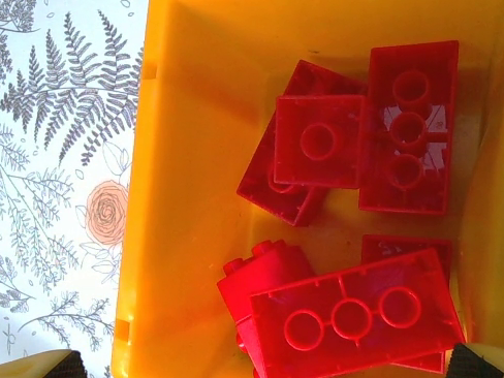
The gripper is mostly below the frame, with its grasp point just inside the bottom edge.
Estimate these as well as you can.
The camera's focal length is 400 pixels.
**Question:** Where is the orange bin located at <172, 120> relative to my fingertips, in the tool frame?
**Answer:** 0.032 m to the left, then 0.042 m up, then 0.071 m forward

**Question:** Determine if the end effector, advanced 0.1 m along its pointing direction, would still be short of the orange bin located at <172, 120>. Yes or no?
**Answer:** No

